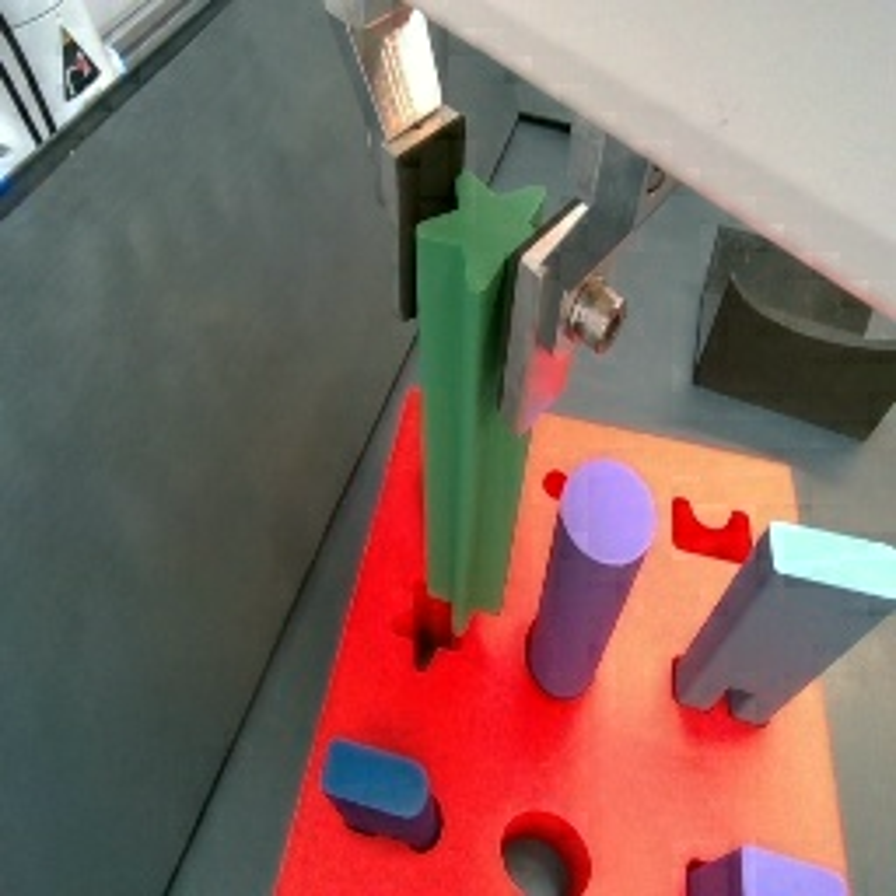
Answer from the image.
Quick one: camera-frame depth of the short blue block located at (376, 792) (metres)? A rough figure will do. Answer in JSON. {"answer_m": 0.20}
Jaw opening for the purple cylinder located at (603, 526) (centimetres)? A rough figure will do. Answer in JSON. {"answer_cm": 3}
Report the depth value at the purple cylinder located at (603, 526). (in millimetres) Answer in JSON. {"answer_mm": 186}
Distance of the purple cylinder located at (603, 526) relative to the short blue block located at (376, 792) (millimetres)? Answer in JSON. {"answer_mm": 108}
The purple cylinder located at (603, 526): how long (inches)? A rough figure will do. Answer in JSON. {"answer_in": 4}
